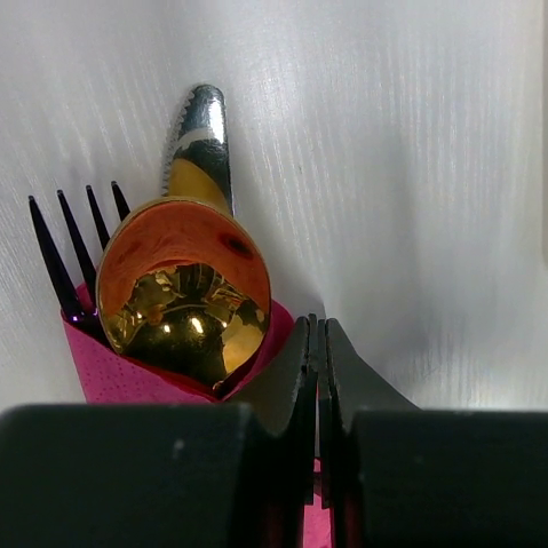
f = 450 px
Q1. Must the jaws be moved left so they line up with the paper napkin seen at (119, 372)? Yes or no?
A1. yes

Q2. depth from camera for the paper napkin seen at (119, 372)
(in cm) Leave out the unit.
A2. 11.8

